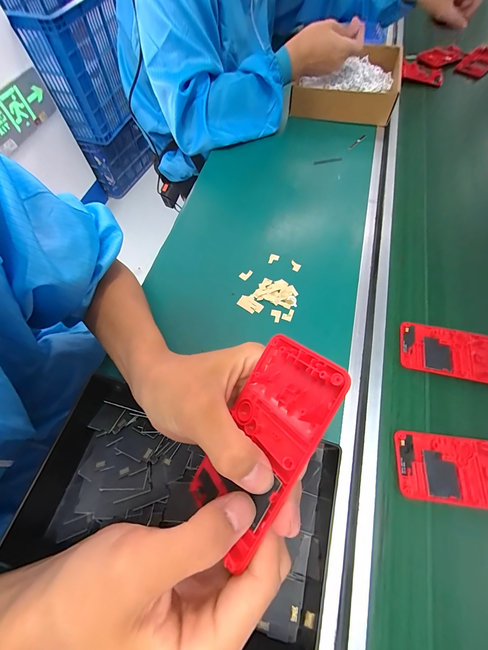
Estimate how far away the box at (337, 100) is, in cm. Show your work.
Edges: (292, 85), (400, 85)
Physical span: about 22.4 cm
Apparent span = 400 - 292 = 108 px
Focal length: about 260 px
Distance = focal length * physical span / apparent span = 260 * 22.4 / 108 = 53.9 cm
